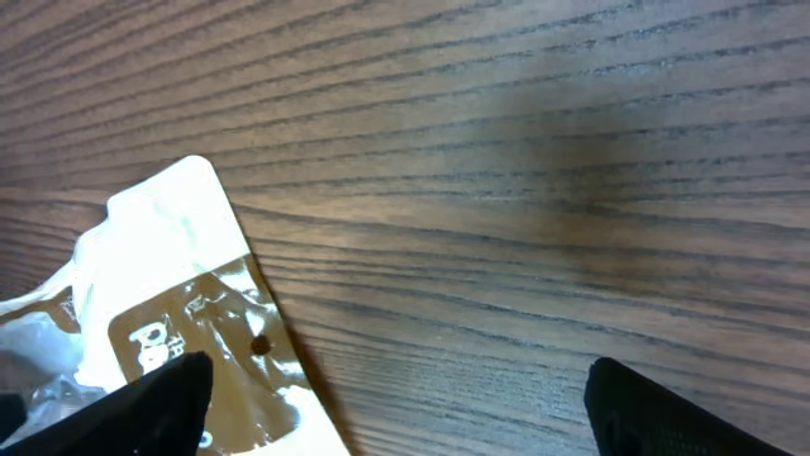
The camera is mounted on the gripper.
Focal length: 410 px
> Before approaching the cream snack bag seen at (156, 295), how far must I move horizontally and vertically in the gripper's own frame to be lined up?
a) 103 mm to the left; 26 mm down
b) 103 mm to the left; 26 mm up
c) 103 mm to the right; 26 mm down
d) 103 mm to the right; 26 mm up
a
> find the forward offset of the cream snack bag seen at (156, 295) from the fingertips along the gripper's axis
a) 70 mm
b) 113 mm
a
